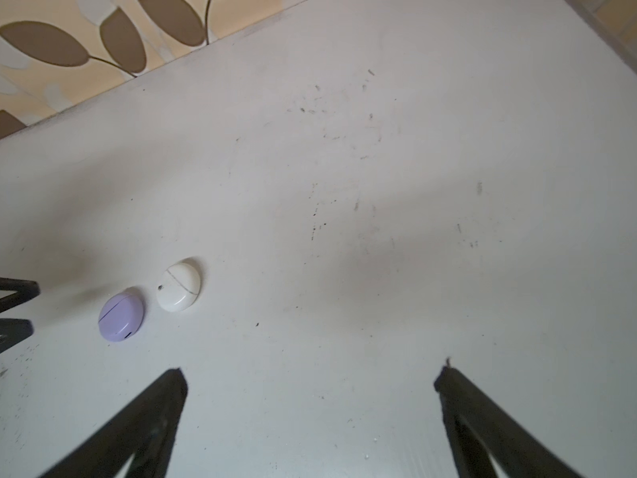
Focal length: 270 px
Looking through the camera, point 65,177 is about 43.1 cm away.
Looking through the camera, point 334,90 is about 35.1 cm away.
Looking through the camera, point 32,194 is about 43.6 cm away.
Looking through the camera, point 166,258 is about 32.5 cm away.
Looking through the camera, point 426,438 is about 21.1 cm away.
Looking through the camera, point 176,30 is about 45.9 cm away.
